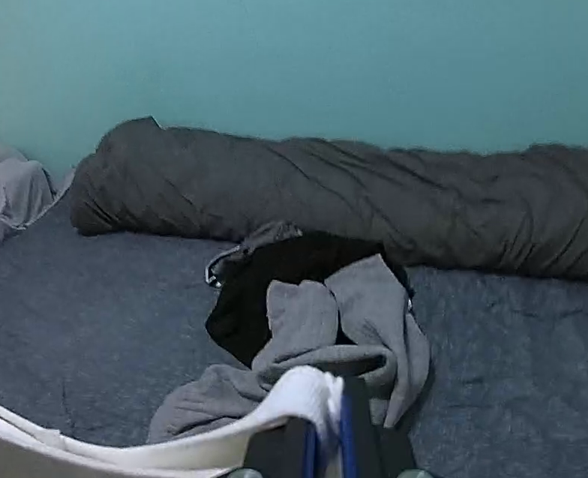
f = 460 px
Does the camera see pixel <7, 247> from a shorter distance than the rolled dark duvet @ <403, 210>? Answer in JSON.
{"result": false}
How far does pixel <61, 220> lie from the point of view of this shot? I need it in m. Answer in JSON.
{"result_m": 1.336}
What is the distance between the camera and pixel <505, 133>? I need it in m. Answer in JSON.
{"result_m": 1.106}
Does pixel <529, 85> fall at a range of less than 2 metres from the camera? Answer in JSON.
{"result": true}
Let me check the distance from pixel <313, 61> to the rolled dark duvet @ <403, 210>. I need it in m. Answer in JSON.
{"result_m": 0.505}
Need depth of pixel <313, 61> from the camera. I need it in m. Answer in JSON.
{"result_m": 1.192}
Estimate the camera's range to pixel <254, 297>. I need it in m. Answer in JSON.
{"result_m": 0.824}
